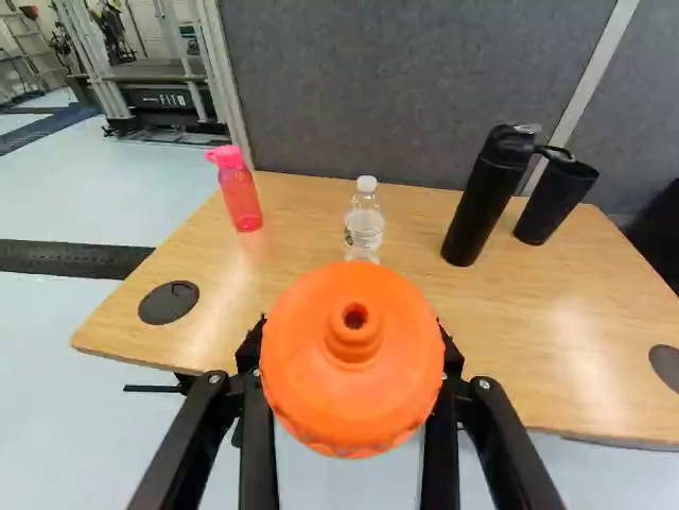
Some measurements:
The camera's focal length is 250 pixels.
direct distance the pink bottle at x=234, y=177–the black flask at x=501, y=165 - 0.47 m.
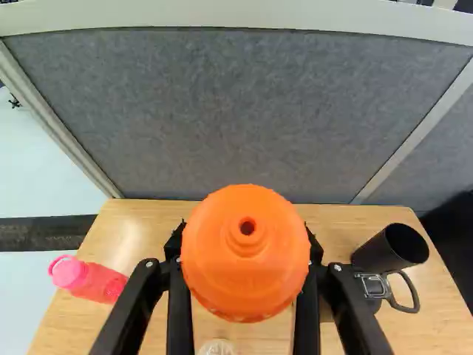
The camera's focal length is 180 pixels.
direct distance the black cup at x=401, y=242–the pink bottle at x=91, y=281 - 0.68 m.
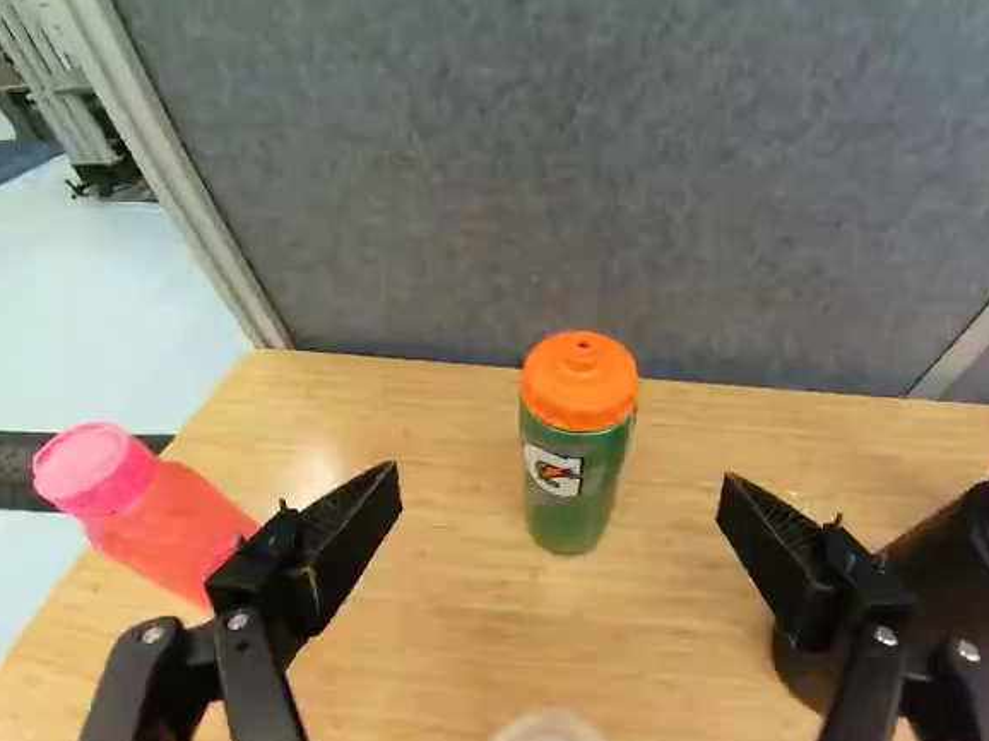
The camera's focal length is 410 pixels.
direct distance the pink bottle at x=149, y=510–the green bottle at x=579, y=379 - 0.27 m.
